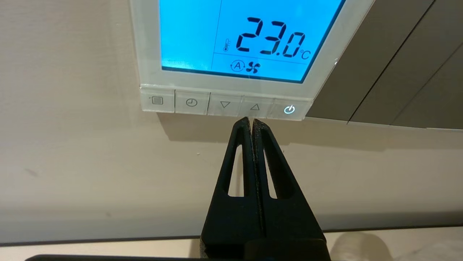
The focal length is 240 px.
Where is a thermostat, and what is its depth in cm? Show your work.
Pixel: (152, 77)
Edges: (137, 60), (338, 60)
Size in the image = 338 − 137 = 201 px
Real size ≈ 8.6 cm
Distance = focal length × real size ÷ size in the image = 240 × 8.6 ÷ 201 = 10.3 cm
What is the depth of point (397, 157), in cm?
20.8
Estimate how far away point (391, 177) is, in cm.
23.7
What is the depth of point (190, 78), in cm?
10.5
